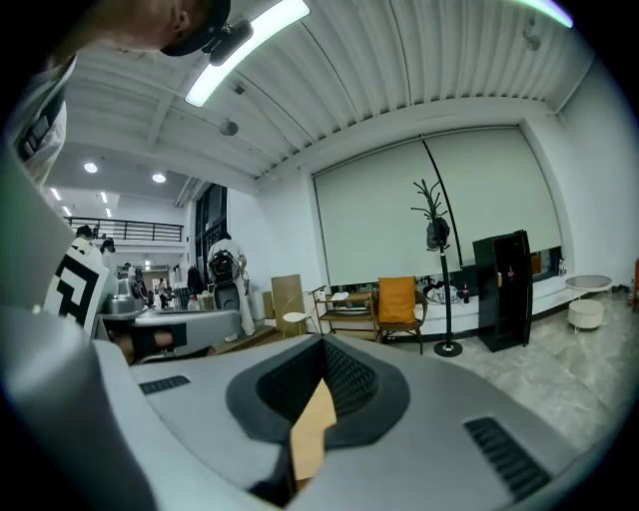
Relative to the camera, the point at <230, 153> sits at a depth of 1.8 m.
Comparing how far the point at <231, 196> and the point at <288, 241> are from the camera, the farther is the point at <231, 196>.
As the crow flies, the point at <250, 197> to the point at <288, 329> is 2.7 m.
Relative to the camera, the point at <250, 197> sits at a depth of 2.8 m.
